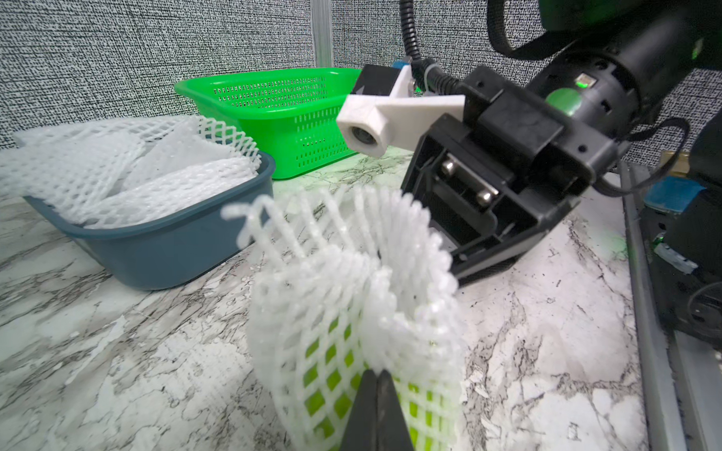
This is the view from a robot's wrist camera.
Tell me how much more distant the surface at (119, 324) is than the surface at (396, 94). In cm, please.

3.6

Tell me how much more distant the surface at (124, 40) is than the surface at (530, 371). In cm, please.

29.2

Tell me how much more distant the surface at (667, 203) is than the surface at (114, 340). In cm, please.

12.0

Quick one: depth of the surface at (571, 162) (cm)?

10.9

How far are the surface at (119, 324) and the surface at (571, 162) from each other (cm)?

29.0

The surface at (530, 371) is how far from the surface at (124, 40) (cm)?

69.2

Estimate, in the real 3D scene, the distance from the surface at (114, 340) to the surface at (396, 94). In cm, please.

24.1

